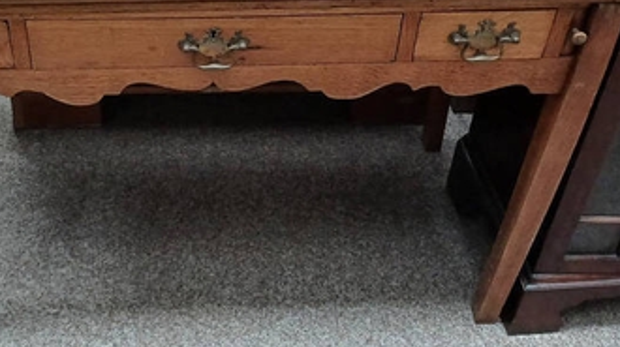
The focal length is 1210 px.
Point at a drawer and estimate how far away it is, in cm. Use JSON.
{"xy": [196, 29], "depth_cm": 146.7}
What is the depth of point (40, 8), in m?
1.435
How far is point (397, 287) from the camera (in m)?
1.944
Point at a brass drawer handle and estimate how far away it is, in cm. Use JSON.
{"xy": [483, 42], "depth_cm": 148.4}
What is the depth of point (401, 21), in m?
1.471
